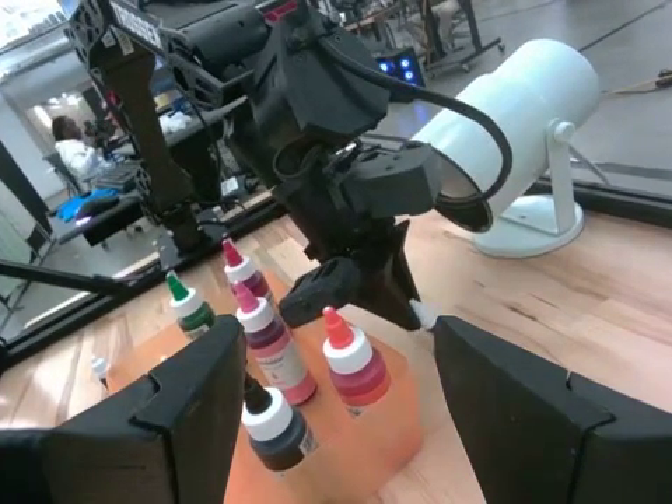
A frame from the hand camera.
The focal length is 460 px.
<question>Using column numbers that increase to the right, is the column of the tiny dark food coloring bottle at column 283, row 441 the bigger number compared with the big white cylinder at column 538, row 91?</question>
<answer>No.</answer>
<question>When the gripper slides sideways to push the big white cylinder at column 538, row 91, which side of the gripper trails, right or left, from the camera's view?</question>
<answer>Left.</answer>
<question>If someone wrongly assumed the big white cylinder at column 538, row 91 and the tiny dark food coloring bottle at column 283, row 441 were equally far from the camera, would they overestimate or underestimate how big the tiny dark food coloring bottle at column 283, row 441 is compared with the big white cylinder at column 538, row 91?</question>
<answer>Overestimate.</answer>
